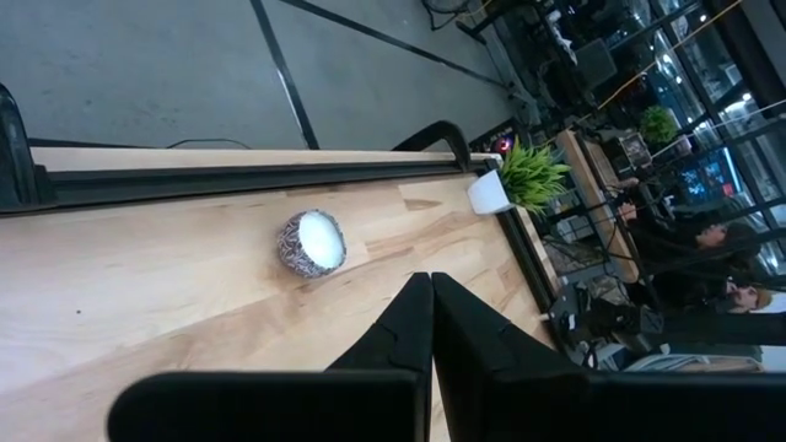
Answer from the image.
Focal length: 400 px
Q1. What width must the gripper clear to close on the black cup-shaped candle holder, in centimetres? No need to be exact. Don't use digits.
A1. Seven centimetres

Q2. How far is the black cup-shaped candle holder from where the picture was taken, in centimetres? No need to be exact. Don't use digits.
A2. Thirty-six centimetres

